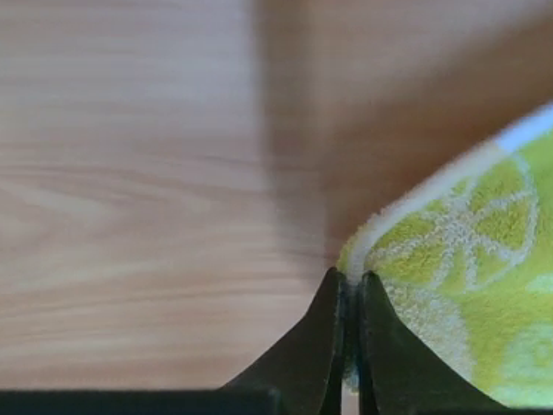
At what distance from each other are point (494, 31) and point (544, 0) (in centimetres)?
1.3

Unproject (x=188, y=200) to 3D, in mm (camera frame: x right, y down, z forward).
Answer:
(-24, -2, 168)

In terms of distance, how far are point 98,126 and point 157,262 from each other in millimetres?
48

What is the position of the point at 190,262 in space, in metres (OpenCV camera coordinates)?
(-0.026, 0.017, 0.183)

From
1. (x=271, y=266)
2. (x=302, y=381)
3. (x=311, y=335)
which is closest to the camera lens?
(x=302, y=381)

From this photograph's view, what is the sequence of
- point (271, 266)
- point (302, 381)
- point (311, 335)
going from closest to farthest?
1. point (302, 381)
2. point (311, 335)
3. point (271, 266)

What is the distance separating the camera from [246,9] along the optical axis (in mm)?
132

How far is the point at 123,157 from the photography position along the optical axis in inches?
6.33

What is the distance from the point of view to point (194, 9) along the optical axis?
0.436 ft

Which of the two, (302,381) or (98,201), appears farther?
(98,201)

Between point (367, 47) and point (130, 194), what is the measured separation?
7.8cm

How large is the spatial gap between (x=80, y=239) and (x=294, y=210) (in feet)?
0.212

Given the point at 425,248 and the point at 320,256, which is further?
the point at 320,256

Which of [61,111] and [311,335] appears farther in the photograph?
[61,111]

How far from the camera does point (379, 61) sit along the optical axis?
0.137 m

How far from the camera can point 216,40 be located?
0.452 feet

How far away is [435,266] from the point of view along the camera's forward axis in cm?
15.8

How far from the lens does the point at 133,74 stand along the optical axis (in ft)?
0.475

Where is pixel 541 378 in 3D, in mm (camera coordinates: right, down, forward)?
(86, 56, 177)

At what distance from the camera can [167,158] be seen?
16.0cm

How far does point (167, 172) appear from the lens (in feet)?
0.533

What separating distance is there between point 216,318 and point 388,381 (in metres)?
0.127

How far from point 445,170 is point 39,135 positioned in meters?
0.106
